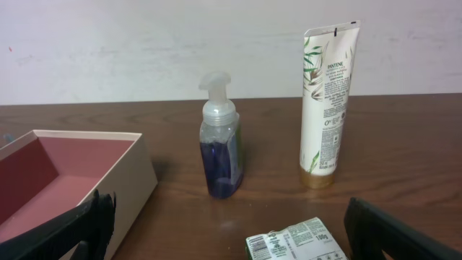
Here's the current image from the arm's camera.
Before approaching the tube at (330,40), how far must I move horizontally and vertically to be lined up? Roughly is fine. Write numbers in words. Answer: right by ten centimetres, up by five centimetres
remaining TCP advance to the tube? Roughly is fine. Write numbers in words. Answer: nineteen centimetres
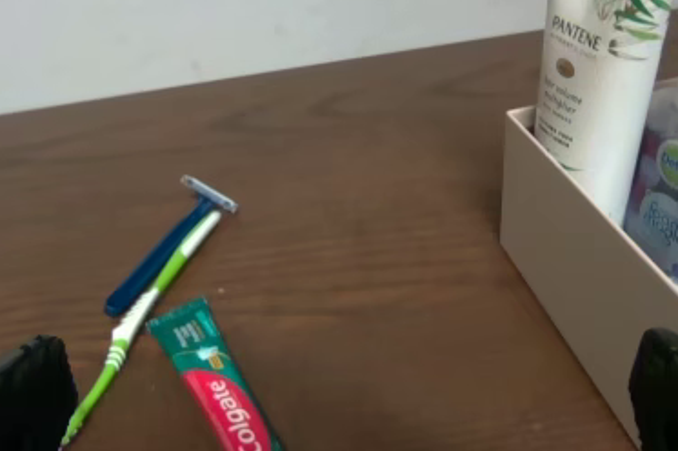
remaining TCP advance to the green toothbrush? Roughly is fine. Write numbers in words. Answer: eighteen centimetres
